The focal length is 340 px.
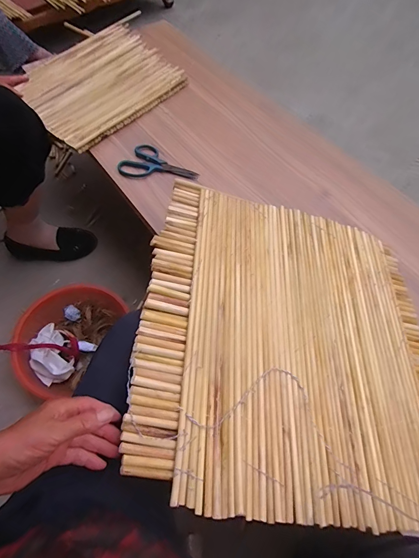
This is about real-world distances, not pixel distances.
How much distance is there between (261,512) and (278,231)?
15.46 inches

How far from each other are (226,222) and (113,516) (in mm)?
411

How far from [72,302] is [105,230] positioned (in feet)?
0.853

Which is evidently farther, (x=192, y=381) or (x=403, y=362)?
(x=403, y=362)

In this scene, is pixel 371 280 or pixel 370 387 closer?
pixel 370 387

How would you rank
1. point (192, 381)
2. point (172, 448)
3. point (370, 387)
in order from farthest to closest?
point (370, 387), point (192, 381), point (172, 448)

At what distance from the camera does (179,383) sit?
0.409m

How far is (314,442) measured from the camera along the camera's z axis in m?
0.416

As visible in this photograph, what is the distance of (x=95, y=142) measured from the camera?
798mm

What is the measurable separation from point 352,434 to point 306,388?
7.9 cm

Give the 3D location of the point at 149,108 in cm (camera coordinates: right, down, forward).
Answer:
(-15.2, -43.2, 86.3)

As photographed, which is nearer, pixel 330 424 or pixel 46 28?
pixel 330 424

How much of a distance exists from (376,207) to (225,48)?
1.064m

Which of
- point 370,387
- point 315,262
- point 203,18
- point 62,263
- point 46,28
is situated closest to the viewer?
point 370,387

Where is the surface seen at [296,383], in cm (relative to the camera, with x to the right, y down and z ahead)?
(11.4, 13.7, 44.7)

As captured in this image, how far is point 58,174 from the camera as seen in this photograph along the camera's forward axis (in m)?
1.132

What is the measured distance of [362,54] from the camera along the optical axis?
1.403 m

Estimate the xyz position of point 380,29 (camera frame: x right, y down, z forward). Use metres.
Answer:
(0.741, -1.083, 1.480)

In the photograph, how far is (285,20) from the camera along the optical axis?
1499 millimetres

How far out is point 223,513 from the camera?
35.0cm

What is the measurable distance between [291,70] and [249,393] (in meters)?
1.355

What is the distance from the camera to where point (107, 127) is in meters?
0.818

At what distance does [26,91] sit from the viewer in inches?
33.46
